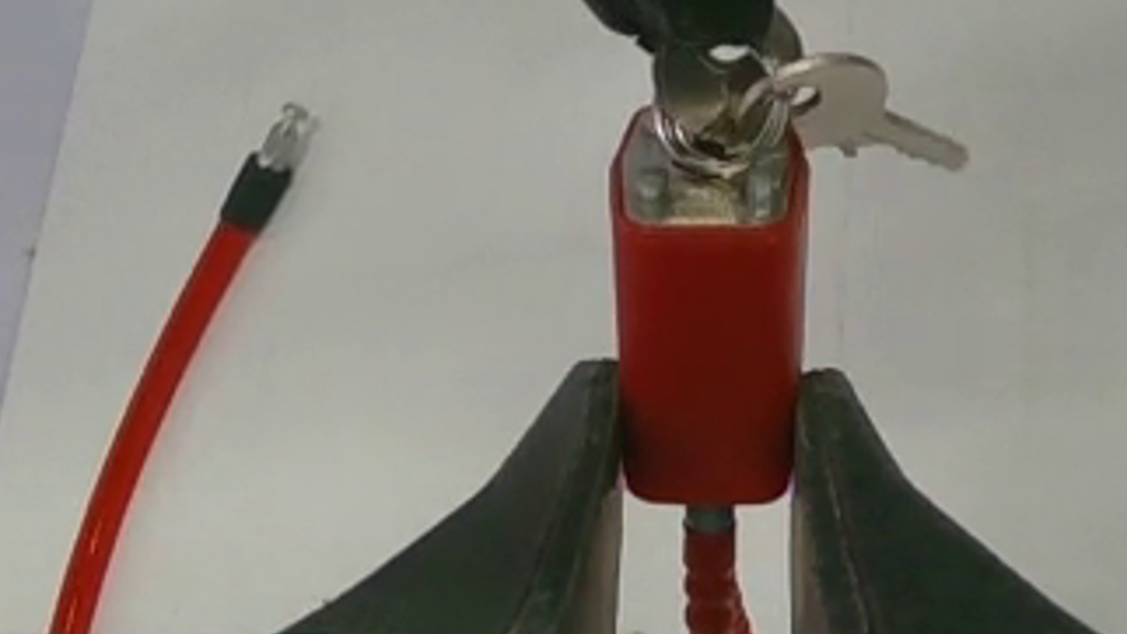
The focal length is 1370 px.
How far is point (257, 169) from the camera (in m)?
0.485
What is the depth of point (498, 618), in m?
0.082
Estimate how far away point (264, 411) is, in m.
0.464
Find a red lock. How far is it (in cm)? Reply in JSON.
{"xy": [712, 239], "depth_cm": 12.0}
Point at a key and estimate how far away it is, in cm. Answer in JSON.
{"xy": [838, 89], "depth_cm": 12.9}
